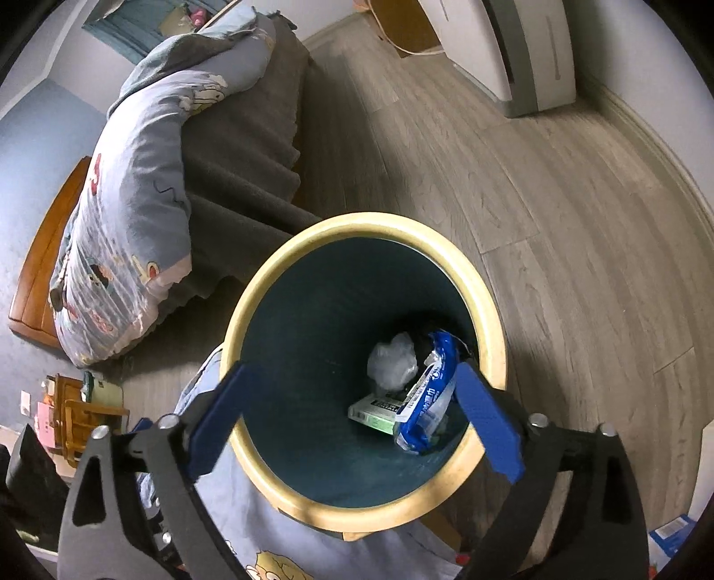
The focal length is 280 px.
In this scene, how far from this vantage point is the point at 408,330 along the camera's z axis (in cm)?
38.5

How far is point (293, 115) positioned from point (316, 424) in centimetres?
79.1

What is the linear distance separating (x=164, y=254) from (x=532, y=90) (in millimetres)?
749

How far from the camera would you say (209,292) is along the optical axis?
514mm

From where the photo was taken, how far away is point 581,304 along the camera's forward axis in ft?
1.030

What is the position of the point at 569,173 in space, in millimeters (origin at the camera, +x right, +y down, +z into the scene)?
(422, -232, 373)

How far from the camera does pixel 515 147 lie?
0.451 meters

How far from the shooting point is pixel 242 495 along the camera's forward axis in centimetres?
22.5

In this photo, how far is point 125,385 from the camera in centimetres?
115.2

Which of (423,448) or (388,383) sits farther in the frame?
(388,383)

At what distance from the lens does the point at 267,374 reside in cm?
28.8

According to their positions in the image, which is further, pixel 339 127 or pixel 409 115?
pixel 339 127

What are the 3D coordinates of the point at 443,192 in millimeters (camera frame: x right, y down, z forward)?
(183, -204, 510)

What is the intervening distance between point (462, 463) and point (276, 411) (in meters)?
0.218

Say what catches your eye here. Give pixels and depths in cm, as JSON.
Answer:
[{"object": "medicine box", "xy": [373, 413], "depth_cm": 35.4}, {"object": "trash bin", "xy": [487, 308], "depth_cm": 14.9}, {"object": "crumpled white wad", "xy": [393, 364], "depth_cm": 37.3}, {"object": "wipes pack", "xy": [424, 402], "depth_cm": 26.8}]

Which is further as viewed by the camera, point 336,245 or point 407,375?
point 407,375

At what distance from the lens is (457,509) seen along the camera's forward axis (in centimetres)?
30.2

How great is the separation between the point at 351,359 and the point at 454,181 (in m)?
0.405
